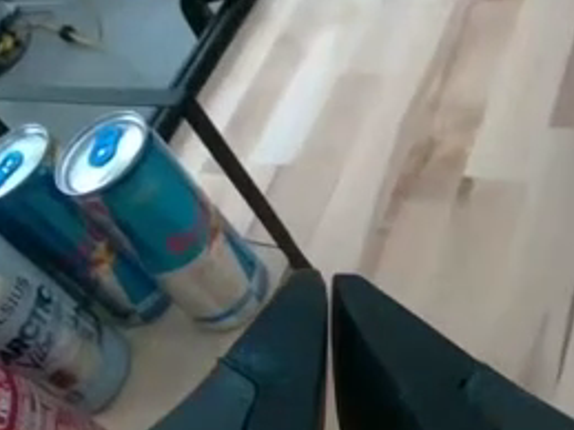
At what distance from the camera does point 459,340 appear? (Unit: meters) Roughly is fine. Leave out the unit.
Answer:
0.41
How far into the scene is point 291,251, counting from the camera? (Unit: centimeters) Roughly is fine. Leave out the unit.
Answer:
43
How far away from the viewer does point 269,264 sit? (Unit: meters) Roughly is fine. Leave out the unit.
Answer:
0.43
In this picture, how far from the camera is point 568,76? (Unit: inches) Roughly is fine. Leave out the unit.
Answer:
19
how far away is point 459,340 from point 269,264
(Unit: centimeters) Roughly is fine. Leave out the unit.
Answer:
12
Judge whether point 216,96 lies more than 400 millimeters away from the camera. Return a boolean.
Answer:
True
